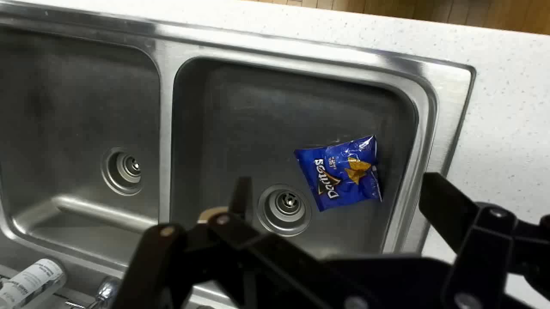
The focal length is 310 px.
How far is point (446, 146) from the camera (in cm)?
40.3
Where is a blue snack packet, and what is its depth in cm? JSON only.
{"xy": [340, 173], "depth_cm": 54.2}
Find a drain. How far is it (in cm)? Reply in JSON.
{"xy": [284, 209], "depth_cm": 66.9}
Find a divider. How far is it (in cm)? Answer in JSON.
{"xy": [165, 141], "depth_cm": 51.2}
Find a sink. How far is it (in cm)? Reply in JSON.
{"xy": [453, 81], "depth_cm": 38.0}
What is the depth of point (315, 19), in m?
0.404
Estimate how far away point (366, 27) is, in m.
0.391
